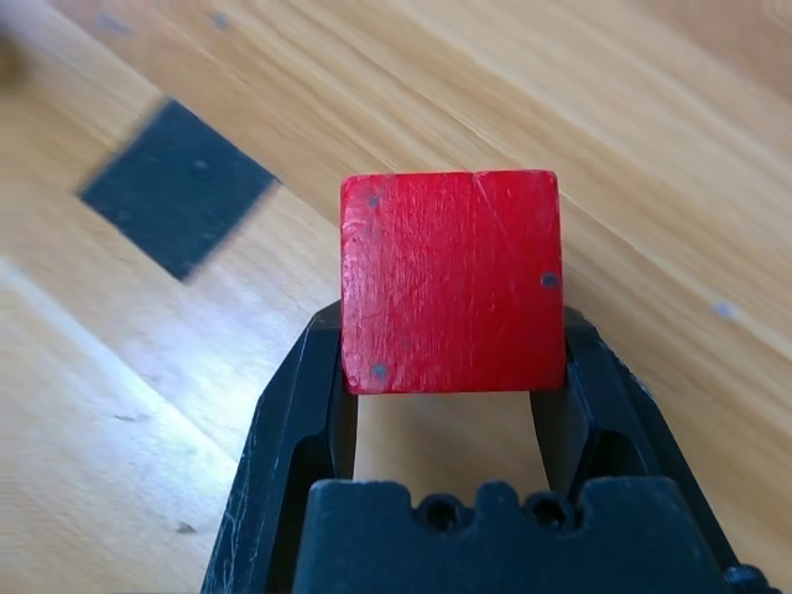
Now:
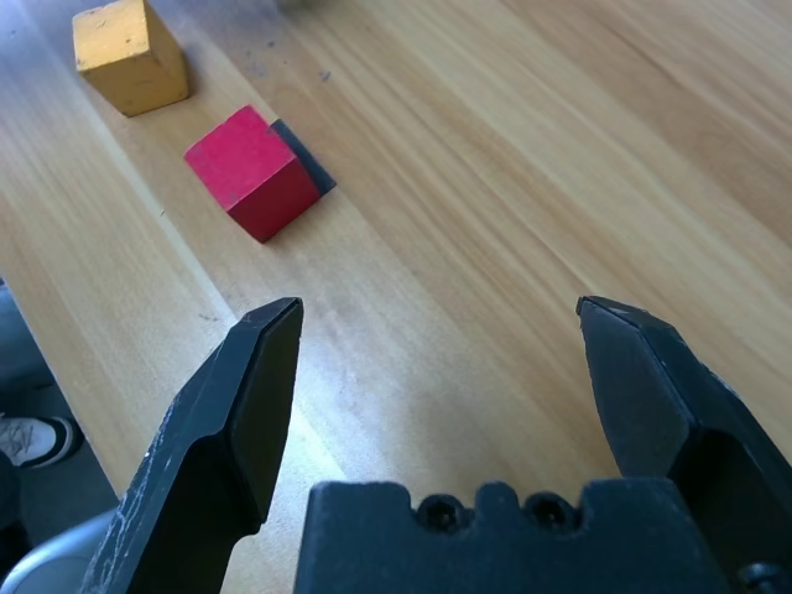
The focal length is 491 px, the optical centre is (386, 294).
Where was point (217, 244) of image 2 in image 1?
[117, 303]
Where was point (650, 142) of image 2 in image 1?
[683, 54]
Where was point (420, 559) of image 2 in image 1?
on the gripper
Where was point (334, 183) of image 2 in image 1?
[272, 177]
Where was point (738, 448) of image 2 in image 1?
on the gripper
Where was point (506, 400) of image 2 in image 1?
hidden
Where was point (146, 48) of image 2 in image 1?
out of view
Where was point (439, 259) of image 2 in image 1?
hidden
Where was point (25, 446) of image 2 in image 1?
out of view
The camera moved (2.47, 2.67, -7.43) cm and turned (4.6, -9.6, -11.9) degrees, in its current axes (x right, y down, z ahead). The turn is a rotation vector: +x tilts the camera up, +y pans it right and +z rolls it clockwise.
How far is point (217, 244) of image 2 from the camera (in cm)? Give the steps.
Match in image 1: (117, 303)
Lens distortion: small
Without the rotation = (117, 303) rotated by (-4.6, 9.6, 11.9) degrees = (215, 297)
Disparity in y = 297 - 244 = 53 px
Pixels from centre = 297 - 294 = 3 px
Depth = (focal length · move down - pixels from centre · move ahead) / disparity = (491 · 2.67 - 3 · (-7.43)) / 53 = (1310.97 - (-22.29)) / 53 = 1333.26 / 53 = 25.2 cm
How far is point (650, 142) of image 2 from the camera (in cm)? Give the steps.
Match in image 1: (683, 54)
Lens distortion: small
Without the rotation = (683, 54) rotated by (-4.6, 9.6, 11.9) degrees = (842, 153)
Disparity in x = 842 - 650 = 192 px
Pixels from centre = 842 - 386 = 456 px
Depth = (focal length · move right - pixels from centre · move ahead) / disparity = (491 · 2.47 - 456 · (-7.43)) / 192 = (1212.77 - (-3388.08)) / 192 = 4600.85 / 192 = 24.0 cm
